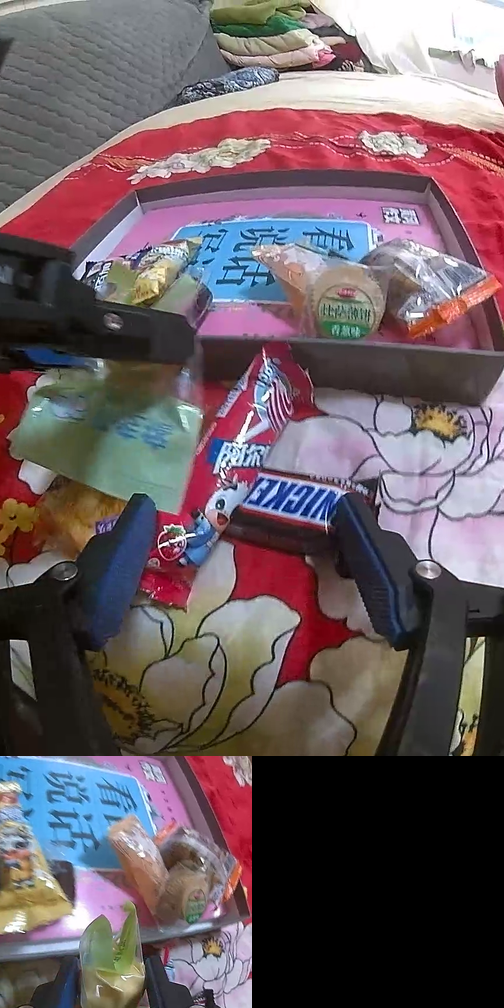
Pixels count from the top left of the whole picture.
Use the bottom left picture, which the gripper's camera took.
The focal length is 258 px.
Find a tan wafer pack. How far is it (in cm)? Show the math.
Pixel: (139, 857)
Opposite edges: (121, 820), (159, 898)
Apparent span = sqrt((159 - 121)**2 + (898 - 820)**2) = 87 px
True span ~ 6.2 cm
Distance from the camera = focal length * true span / apparent span = 258 * 6.2 / 87 = 18.4 cm
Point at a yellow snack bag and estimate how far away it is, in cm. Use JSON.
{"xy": [24, 870], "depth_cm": 12.0}
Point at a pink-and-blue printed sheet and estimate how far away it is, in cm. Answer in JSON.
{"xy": [78, 799], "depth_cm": 20.4}
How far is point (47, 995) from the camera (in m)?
0.084
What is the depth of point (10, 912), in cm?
11.4
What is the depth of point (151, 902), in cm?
18.4
